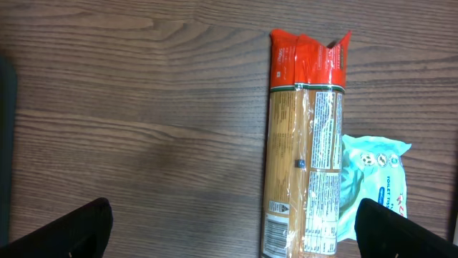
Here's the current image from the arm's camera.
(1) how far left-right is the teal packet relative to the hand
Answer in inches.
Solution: 5.9 inches to the right
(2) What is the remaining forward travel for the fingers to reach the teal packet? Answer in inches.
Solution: 4.9 inches
